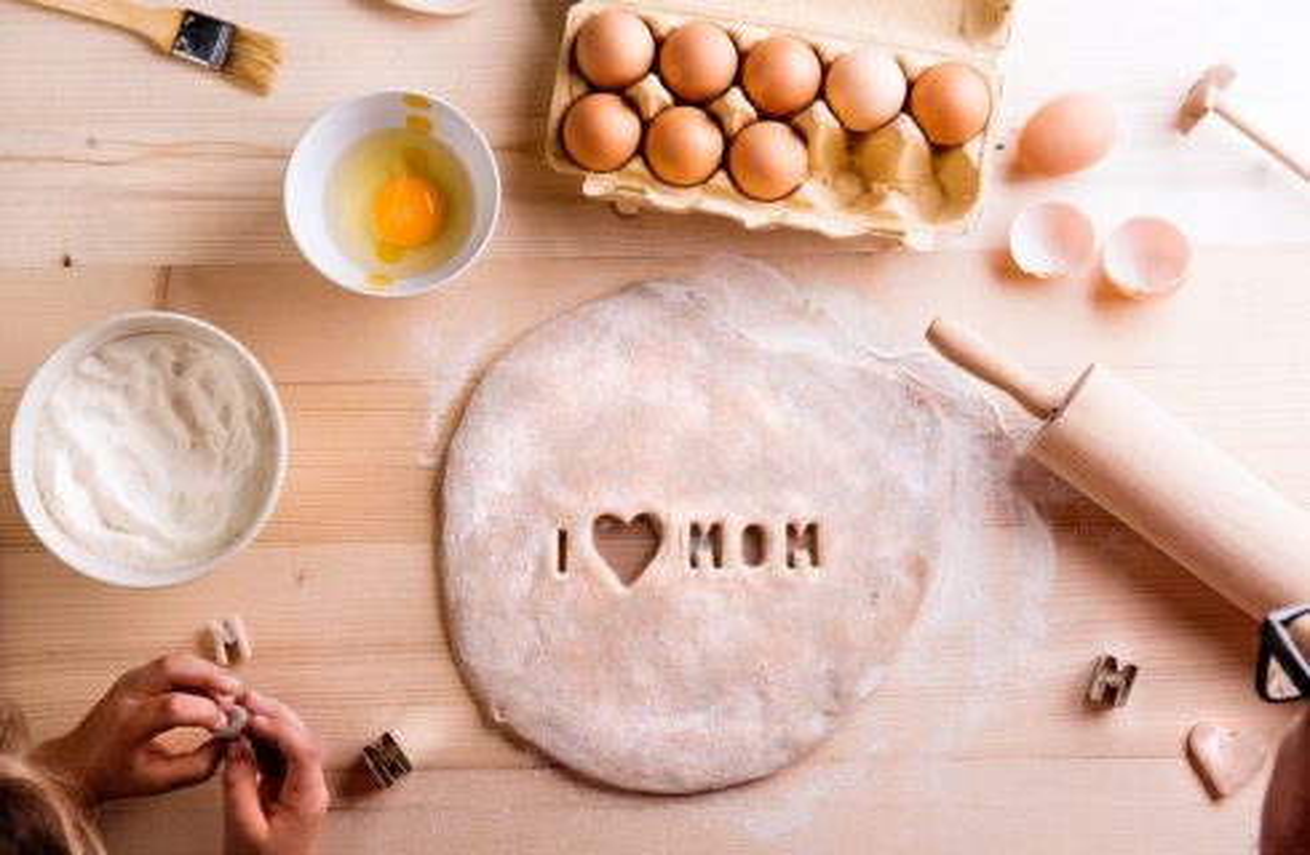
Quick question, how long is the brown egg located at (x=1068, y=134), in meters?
0.058 meters
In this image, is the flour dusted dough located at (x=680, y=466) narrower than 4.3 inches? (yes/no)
no
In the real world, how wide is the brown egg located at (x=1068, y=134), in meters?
0.040 meters
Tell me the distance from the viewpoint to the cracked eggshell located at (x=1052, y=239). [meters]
1.051 meters
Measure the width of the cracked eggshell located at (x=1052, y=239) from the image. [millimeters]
46 millimeters
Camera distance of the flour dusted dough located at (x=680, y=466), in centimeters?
103.4 centimeters
